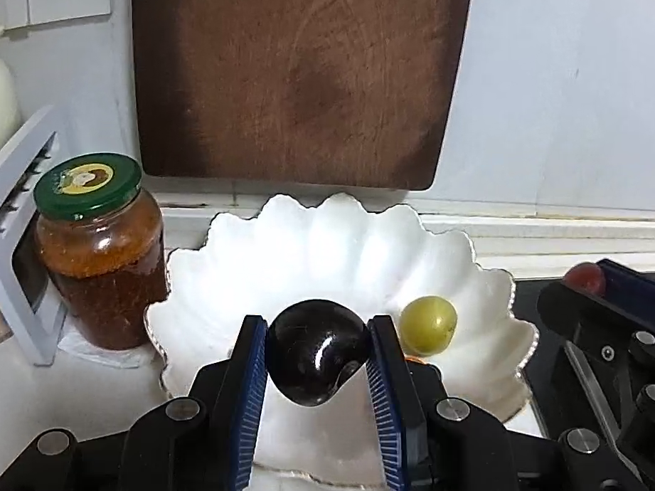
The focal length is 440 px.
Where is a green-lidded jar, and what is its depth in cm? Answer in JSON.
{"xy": [101, 252], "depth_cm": 27.3}
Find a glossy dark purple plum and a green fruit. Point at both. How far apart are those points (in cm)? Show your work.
Glossy dark purple plum: at (317, 358), depth ≈ 10.7 cm
Green fruit: at (428, 317), depth ≈ 32.7 cm
Offset across the image ≈ 9.7 cm
Depth offset = 32.7 − 10.7 = 22.0 cm
Total distance = √(offset across the image² + depth offset²) = √(9.7² + 22.0²) = 24.0 cm
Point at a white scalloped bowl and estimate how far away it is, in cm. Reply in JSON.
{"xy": [492, 302], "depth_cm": 34.3}
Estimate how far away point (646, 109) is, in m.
0.392
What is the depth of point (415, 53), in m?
0.329
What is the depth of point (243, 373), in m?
0.088
